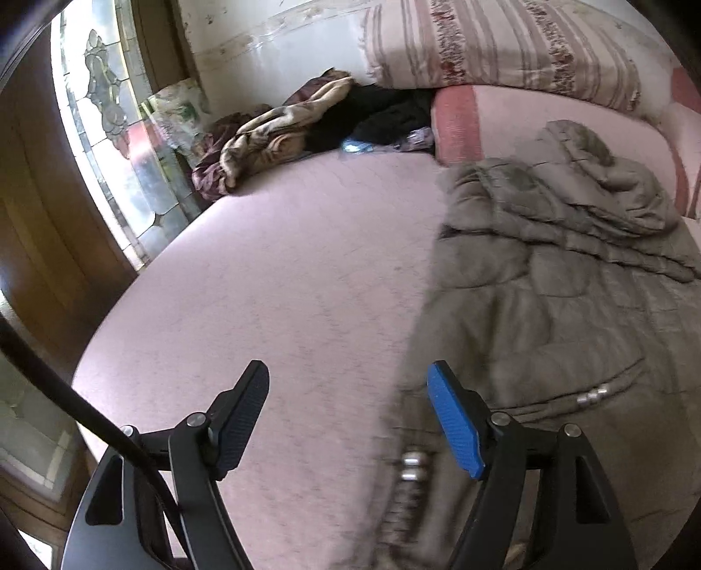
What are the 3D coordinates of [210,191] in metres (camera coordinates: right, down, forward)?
(-0.358, -0.263, 0.593)

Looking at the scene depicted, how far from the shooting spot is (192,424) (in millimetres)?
66

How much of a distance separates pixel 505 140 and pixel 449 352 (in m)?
0.547

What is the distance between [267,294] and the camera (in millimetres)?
295

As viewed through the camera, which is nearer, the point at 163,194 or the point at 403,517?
the point at 403,517

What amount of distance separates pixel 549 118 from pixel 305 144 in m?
0.637

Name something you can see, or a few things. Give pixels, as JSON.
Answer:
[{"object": "stained-glass window", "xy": [109, 145]}]

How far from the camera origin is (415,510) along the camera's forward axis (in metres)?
0.103

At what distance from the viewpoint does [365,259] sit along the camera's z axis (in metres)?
0.312

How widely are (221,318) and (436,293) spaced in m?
0.227

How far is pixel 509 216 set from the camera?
24.2cm

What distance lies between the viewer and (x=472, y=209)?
0.263 metres

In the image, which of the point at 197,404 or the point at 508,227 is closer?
the point at 197,404

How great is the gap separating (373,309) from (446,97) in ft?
1.919

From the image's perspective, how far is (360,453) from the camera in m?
0.157

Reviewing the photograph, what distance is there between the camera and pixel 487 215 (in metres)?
0.252

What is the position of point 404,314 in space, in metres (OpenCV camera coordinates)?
(0.050, 0.018, 0.241)

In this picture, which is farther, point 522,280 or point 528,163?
point 528,163
